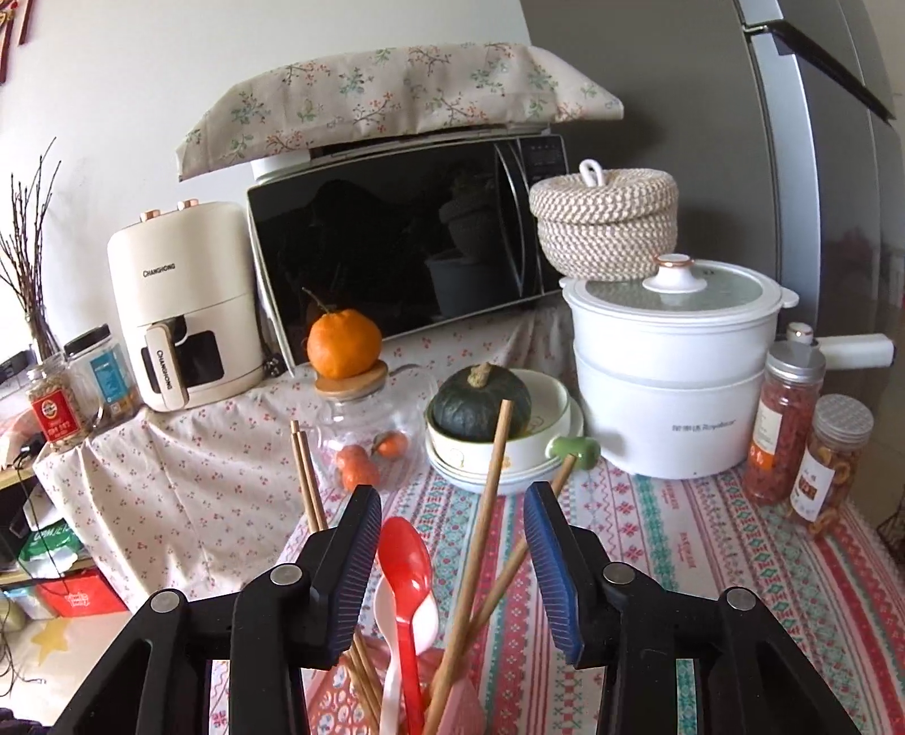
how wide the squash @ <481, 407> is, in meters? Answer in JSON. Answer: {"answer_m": 0.080}
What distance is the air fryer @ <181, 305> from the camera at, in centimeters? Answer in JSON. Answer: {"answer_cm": 48.9}
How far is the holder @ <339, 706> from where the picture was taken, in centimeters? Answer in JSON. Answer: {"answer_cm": 19.4}
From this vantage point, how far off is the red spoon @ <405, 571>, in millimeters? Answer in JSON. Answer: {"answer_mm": 163}
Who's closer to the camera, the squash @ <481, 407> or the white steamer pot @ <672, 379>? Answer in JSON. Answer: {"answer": "white steamer pot"}
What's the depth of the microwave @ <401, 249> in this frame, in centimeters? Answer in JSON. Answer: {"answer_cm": 53.3}
